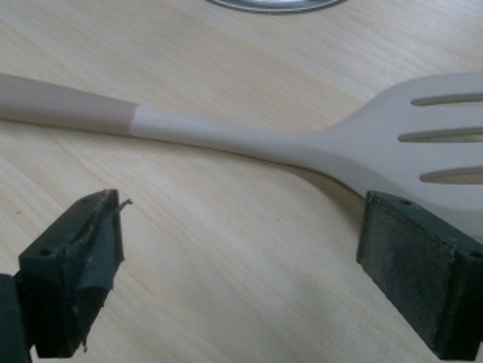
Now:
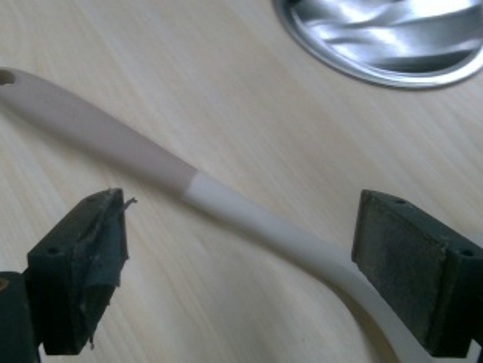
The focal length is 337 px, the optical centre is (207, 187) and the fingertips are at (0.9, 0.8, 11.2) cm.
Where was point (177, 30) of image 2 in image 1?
[95, 14]
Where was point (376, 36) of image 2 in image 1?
out of view
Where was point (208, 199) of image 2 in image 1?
[154, 124]
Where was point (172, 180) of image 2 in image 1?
[115, 117]
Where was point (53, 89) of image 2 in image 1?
out of view
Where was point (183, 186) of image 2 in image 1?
[127, 120]
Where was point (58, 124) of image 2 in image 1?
out of view
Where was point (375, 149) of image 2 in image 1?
[299, 60]
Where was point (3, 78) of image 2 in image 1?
out of view
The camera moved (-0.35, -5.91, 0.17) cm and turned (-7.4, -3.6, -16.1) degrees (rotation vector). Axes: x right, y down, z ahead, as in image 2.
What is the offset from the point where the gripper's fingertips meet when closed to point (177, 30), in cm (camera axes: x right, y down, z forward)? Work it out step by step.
Same point in image 1: (95, 14)
Lens distortion: small
With the camera's turn undone = (95, 14) rotated by (7.4, 3.6, 16.1) degrees = (171, -66)
Shift in y = -66 − 30 = -96 px
Pixels from centre = -66 − 187 = -253 px
Depth = (focal length × move down − pixels from centre × move ahead) / shift = (337 × (-5.91) − (-253) × 0.17) / (-96) = (-1991.67 − (-43.01)) / (-96) = -1948.66 / (-96) = 20.3 cm
Right of the camera = (x − centre x) × depth / focal length = (177 − 207) × 20.3 / 337 = -1.8 cm
Down from the camera = (y − centre y) × depth / focal length = (30 − 187) × 20.3 / 337 = -9.5 cm
Offset = (right, down, depth) − fingertips = (-1.8, -9.5, 20.3) − (0.9, 0.8, 11.2) = (-2.7, -10.3, 9.1) cm
Between the fingers? no
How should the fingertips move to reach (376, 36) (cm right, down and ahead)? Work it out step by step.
Same point in image 1: out of view, so can't triangulate
Estimated depth ≈ 20.6 cm
Right of the camera ≈ 10.5 cm
Down from the camera ≈ -9.3 cm
Offset = (right, down, depth) − fingertips = (10.5, -9.3, 20.6) − (0.9, 0.8, 11.2) = (9.6, -10.1, 9.4) cm
Between the fingers? no
